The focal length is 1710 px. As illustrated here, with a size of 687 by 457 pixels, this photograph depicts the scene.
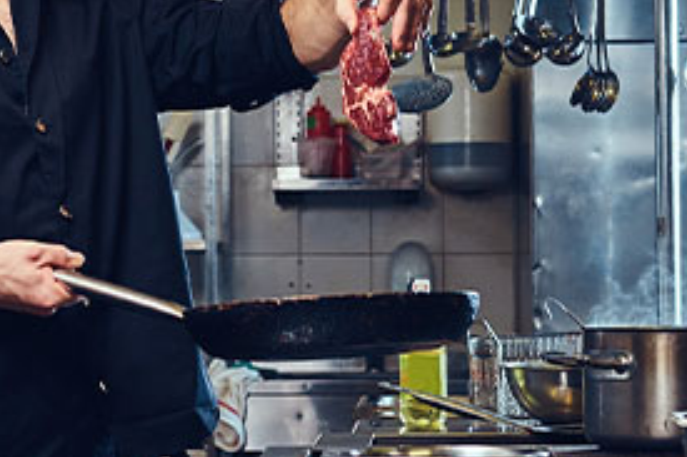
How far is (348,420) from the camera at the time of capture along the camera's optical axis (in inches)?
179

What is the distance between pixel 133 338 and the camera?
1891 millimetres

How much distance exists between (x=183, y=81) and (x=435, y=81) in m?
1.57

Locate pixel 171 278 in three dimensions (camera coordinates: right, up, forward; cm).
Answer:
(-20, -6, 197)

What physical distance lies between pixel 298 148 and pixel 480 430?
3.49m

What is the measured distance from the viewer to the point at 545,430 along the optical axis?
2484 millimetres

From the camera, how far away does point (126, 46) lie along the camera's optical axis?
2024 mm

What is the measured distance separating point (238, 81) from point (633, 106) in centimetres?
316

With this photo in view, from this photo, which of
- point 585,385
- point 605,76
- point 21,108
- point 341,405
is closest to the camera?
point 21,108

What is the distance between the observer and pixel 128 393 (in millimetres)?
1877

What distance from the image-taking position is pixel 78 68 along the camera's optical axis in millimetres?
1946

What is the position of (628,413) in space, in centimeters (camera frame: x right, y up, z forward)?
(37, -24, 227)

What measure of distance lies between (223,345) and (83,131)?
0.47 meters

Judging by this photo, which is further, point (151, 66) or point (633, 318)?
point (633, 318)

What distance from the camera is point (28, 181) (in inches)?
74.3

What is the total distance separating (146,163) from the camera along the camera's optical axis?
1.99 meters

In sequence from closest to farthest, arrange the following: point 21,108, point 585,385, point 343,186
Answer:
point 21,108
point 585,385
point 343,186

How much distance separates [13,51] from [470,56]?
163 centimetres

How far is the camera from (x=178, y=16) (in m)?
2.05

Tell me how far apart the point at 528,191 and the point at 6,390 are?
3.99 m

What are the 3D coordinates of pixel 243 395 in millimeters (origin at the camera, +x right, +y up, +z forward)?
(-284, -474, 4855)

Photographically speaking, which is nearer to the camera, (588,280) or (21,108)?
(21,108)

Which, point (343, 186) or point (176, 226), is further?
point (343, 186)
